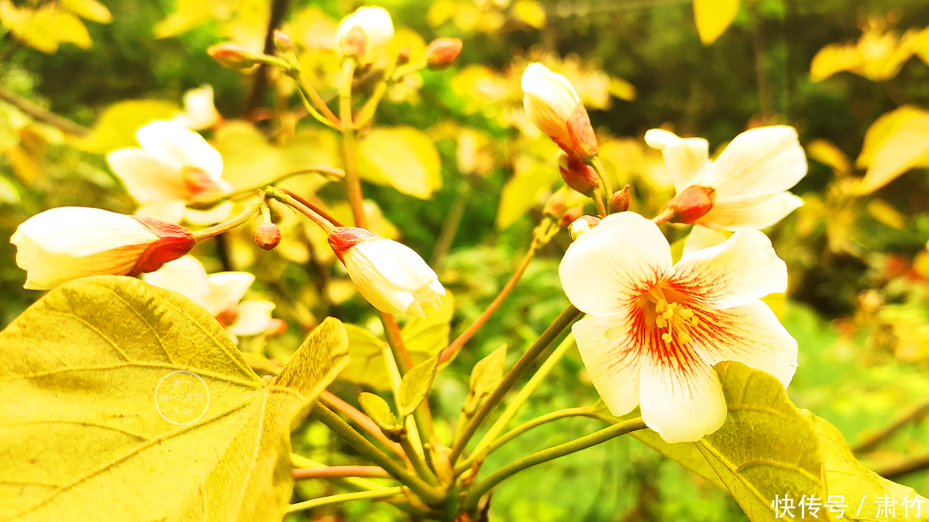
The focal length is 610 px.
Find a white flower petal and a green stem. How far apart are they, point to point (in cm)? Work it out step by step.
White flower petal: at (614, 263), depth: about 12.1 cm
Green stem: at (549, 456), depth: about 14.6 cm
Difference in the image plane: about 4.7 cm
Depth difference = 14.6 - 12.1 = 2.5 cm
Straight-line distance = sqrt(difference in the image plane^2 + depth difference^2) = sqrt(4.7^2 + 2.5^2) = 5.3 cm
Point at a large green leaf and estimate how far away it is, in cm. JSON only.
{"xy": [763, 443], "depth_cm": 12.0}
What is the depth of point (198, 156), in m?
0.172
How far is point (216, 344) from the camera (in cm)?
12.3
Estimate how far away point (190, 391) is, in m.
0.120
